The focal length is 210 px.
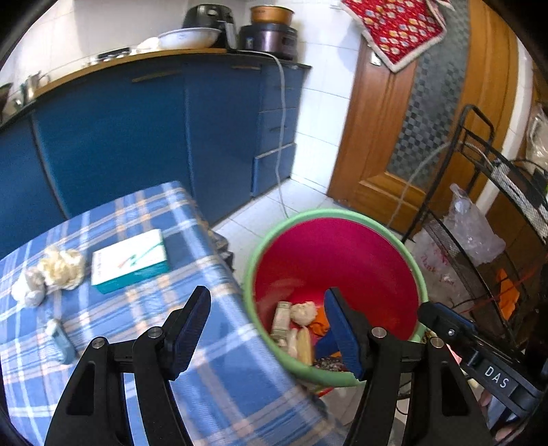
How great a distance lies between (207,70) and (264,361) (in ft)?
2.538

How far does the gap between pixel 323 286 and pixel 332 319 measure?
0.351 m

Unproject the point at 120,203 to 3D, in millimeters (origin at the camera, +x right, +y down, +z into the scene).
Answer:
(-240, -50, 275)

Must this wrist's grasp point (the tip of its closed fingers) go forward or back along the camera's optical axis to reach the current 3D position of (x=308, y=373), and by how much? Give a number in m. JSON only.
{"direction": "forward", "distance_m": 0.035}

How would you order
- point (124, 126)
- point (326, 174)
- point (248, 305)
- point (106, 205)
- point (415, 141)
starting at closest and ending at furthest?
point (248, 305)
point (106, 205)
point (124, 126)
point (415, 141)
point (326, 174)

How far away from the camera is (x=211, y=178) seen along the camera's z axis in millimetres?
842

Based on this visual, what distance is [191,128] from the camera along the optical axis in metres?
0.623

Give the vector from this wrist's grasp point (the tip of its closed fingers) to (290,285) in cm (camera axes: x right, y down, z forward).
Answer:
(4.1, 6.6, 27.4)

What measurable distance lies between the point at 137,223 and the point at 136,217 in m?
0.013

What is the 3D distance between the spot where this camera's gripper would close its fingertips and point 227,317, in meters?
0.069

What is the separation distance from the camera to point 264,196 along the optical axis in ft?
4.137

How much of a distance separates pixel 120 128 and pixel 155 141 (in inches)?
5.30

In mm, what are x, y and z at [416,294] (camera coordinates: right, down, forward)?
(198, 81, 226)

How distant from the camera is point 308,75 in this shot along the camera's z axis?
3.073 ft

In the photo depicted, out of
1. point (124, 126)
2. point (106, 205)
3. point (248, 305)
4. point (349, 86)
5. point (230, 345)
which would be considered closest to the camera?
point (230, 345)

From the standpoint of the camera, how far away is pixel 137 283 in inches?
7.29

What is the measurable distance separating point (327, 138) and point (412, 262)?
1070 mm

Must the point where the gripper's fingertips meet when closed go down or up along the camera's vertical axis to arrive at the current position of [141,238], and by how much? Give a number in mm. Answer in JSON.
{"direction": "up", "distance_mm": 30}

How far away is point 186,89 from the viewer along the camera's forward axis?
1.686ft

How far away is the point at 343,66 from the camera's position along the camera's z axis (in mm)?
800

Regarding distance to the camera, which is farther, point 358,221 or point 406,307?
point 358,221

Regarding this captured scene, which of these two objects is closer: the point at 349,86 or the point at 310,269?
the point at 310,269

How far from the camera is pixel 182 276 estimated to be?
20.0 cm

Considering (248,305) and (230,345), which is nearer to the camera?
(230,345)

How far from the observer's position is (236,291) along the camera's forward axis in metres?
0.201

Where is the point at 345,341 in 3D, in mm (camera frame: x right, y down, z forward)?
(33, 46, 79)

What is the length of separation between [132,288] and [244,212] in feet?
3.177
